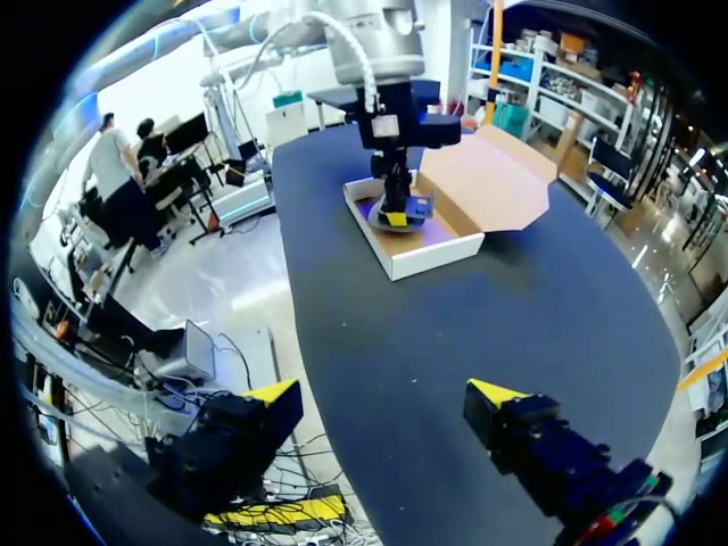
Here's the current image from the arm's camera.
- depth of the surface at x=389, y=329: 27cm
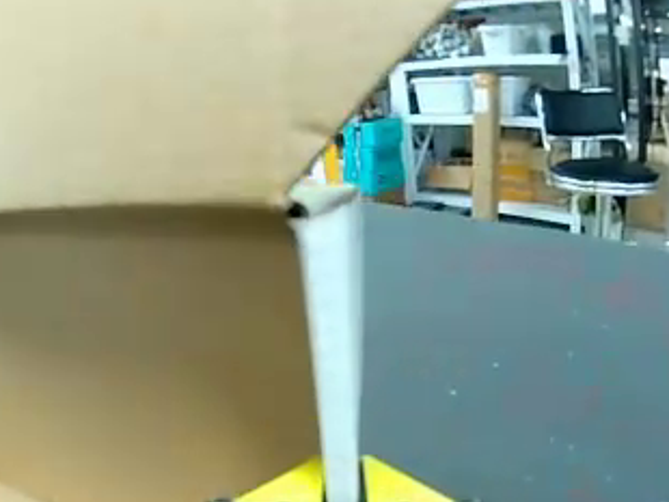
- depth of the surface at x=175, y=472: 13cm
